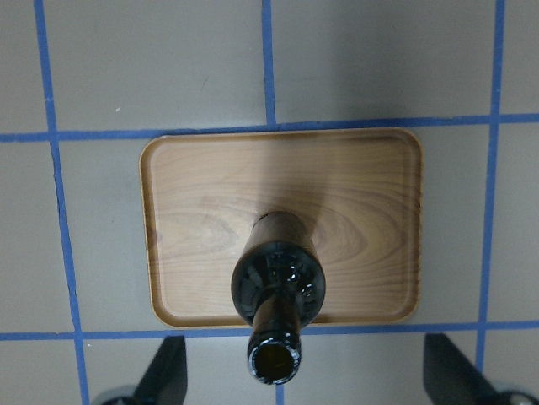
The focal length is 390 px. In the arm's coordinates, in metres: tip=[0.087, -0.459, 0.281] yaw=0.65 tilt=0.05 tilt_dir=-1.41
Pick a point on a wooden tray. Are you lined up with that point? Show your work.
Wooden tray: pixel (350, 181)
Where the gripper would land: (293, 256)
Gap right in the picture ≈ 0.070 m
Gap up in the picture ≈ 0.039 m
Picture right, in the arm's axes = (cos(yaw), sin(yaw)) = (cos(0.65), sin(0.65)) = (0.796, 0.605)
Picture up, in the arm's axes = (-sin(yaw), cos(yaw)) = (-0.605, 0.796)
Move = gap right × picture right + gap up × picture up = 0.070 × (0.796, 0.605) + 0.039 × (-0.605, 0.796) = (0.032, 0.073) m
Target = tip + move = (0.087, -0.459) + (0.032, 0.073) = (0.119, -0.386) m
Length of the move = √(0.032² + 0.073²) = 0.080 m
Lined up (within 0.02 m)? 0.080 ≥ 0.02, so no
